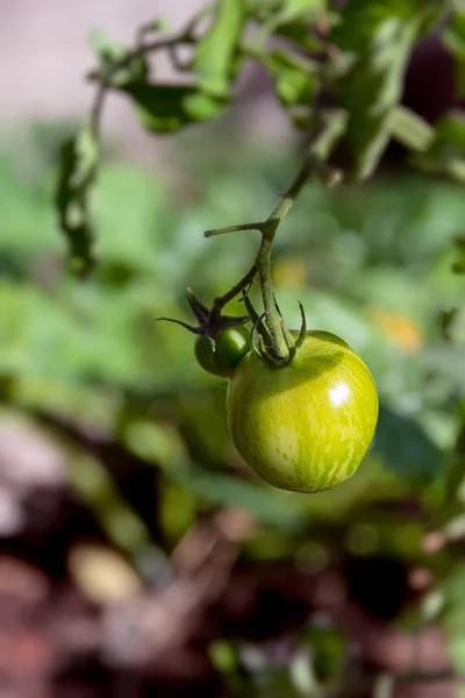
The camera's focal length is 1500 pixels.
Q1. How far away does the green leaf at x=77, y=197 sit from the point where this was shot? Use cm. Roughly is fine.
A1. Roughly 59 centimeters

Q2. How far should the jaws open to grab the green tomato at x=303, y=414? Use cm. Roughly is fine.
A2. Roughly 4 centimeters

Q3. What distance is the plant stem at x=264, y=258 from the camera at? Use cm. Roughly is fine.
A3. Roughly 41 centimeters

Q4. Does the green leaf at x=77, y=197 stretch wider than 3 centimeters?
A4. No

